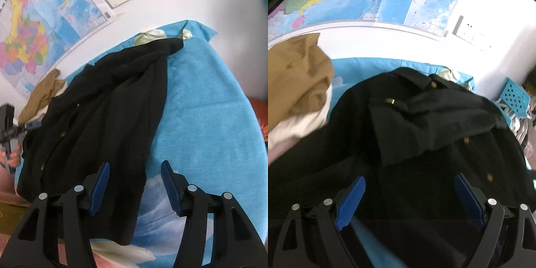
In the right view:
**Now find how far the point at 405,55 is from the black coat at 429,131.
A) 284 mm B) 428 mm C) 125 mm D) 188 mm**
A

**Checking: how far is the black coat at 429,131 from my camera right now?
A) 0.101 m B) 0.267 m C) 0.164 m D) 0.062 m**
C

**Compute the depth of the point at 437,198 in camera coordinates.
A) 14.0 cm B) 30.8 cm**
A

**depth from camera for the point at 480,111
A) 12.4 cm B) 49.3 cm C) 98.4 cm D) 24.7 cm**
D

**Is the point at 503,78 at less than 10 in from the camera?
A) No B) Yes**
A

